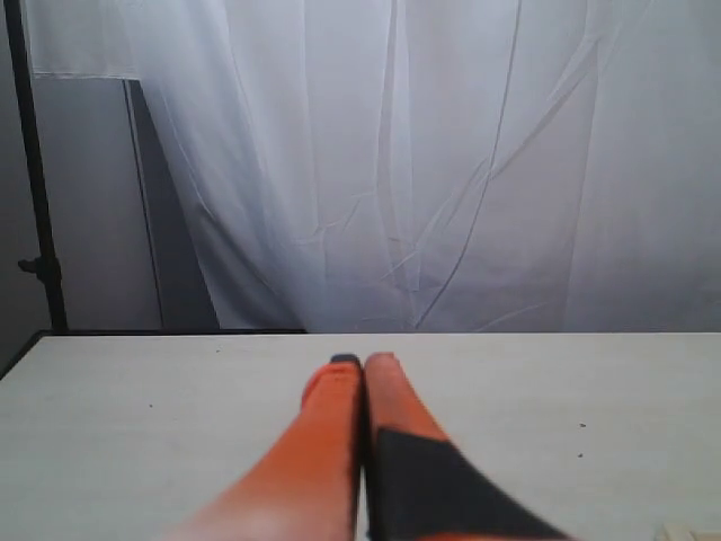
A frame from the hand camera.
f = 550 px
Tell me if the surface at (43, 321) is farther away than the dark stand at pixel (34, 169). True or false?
true

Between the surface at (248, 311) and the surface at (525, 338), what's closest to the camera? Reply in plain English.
The surface at (525, 338) is closer to the camera.

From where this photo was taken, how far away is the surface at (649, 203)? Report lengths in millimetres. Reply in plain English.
I'd say 842 millimetres.

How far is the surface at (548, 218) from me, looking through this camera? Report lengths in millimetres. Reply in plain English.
Roughly 862 millimetres from the viewpoint.

